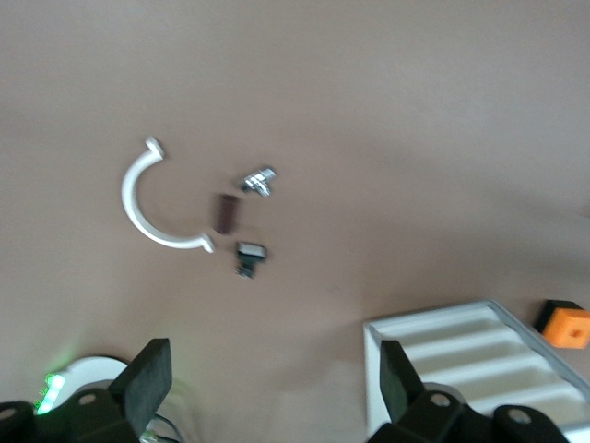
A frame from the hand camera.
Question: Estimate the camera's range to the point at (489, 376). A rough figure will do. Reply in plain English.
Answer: I'd say 60 centimetres.

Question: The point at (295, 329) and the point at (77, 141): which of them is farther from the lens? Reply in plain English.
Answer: I think the point at (295, 329).

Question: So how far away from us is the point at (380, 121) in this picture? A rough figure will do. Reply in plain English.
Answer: Roughly 57 centimetres.

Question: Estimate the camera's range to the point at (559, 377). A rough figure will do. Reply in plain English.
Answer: About 58 centimetres.

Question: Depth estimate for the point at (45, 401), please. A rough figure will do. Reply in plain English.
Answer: I'd estimate 66 centimetres.

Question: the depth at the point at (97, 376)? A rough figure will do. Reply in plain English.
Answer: About 67 centimetres from the camera.

